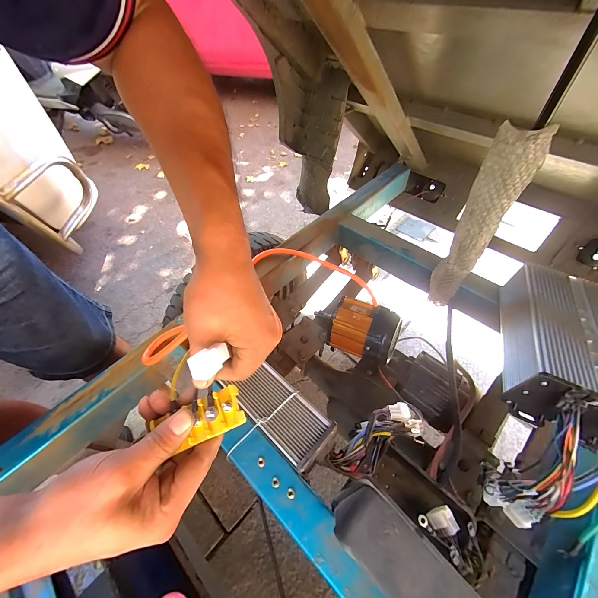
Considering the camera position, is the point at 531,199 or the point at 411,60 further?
the point at 531,199

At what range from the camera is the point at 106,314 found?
0.61m

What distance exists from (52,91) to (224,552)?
276.4cm

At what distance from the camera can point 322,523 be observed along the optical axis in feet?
1.02

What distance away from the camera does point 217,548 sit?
691 mm

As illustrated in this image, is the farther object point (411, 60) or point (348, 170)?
point (348, 170)

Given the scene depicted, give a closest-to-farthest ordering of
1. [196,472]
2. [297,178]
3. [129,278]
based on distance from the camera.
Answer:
[196,472], [129,278], [297,178]

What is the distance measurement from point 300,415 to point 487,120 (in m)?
0.66

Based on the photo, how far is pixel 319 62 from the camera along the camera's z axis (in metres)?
0.57

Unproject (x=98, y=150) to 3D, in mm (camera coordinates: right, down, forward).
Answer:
(-1479, -1097, 2002)

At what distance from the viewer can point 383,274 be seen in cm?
124.7

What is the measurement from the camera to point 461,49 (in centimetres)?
40.8

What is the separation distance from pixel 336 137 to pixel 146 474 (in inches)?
27.76

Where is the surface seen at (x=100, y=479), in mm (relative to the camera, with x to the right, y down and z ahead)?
(-137, 125, 188)

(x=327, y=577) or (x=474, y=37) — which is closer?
(x=327, y=577)

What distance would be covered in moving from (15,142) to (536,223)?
2162mm

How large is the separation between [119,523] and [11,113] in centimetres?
120.5

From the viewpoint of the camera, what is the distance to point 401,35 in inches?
15.14

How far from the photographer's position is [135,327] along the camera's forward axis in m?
1.10

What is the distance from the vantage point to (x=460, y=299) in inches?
21.10

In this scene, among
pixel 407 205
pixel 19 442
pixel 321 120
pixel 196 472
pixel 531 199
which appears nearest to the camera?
pixel 196 472

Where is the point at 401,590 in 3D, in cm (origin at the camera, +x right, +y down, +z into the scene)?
(7.7, 21.9, 20.4)

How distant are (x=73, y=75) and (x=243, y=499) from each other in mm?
2513
